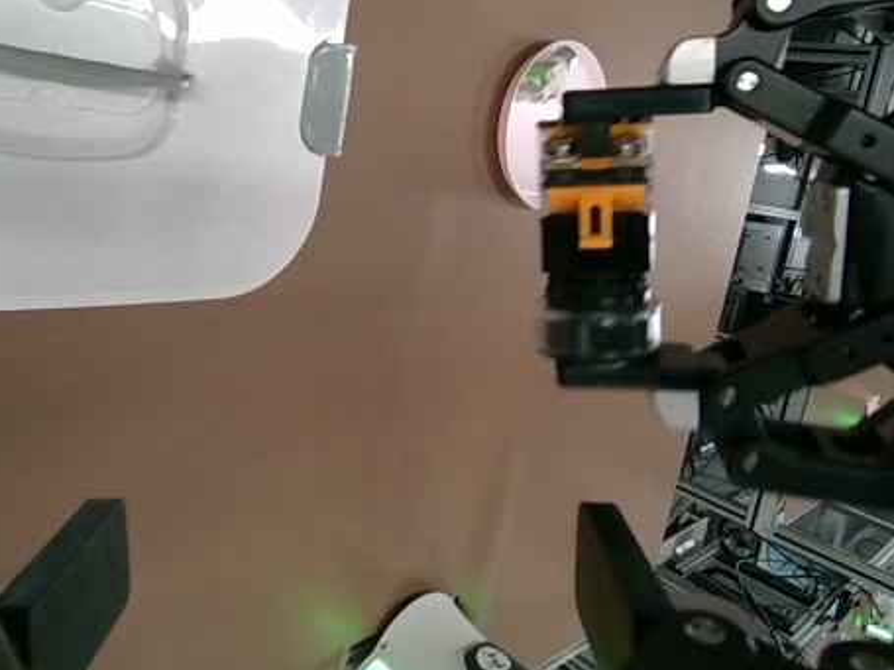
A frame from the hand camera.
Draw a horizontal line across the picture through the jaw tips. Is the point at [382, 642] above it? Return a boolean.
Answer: false
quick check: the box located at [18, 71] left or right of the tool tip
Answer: left
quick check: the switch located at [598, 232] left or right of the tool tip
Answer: right
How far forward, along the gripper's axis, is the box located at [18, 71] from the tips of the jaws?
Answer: about 16.5 cm
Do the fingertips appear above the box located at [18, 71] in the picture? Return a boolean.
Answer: false
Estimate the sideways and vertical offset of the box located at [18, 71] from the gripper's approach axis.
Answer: left: 15.0 cm / up: 12.6 cm
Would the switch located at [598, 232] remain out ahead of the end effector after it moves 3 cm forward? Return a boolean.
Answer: true
